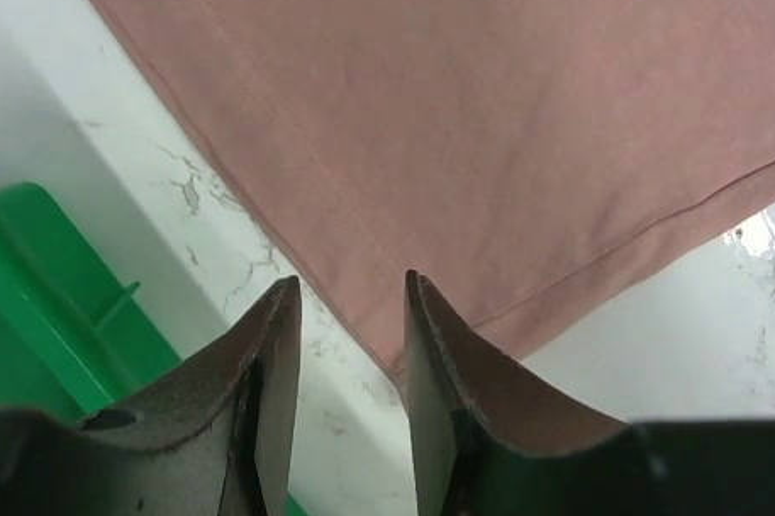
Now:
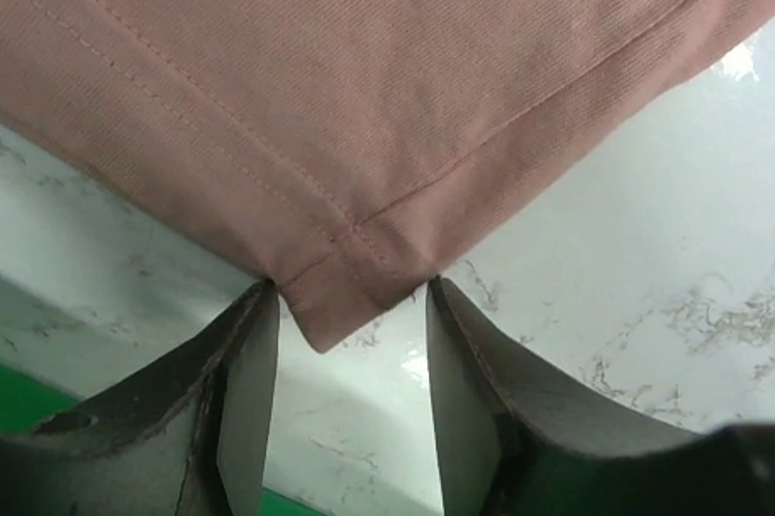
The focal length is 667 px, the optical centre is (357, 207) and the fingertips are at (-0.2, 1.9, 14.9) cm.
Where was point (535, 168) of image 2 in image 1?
[556, 318]
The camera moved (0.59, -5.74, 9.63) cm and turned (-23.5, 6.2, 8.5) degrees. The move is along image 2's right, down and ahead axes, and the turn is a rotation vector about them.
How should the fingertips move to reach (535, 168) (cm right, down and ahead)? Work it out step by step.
Same point in image 1: (556, 318)
Lens distortion: small
Corrected for the turn = (556, 318) rotated by (23.5, -6.2, -8.5) degrees = (476, 16)
Parallax in y = 16 − 168 = -152 px
Pixels from centre = 16 − 207 = -191 px
Depth = (focal length × move down − pixels from centre × move ahead) ÷ parallax = (667 × (-5.74) − (-191) × 9.63) ÷ (-152) = (-3828.58 − (-1839.33)) ÷ (-152) = -1989.25 ÷ (-152) = 13.1 cm
Right of the camera = (x − centre x) × depth ÷ focal length = (535 − 357) × 13.1 ÷ 667 = 3.5 cm
Down from the camera = (y − centre y) × depth ÷ focal length = (168 − 207) × 13.1 ÷ 667 = -0.8 cm
Offset = (right, down, depth) − fingertips = (3.5, -0.8, 13.1) − (-0.2, 1.9, 14.9) = (3.7, -2.7, -1.8) cm
Between the fingers? no
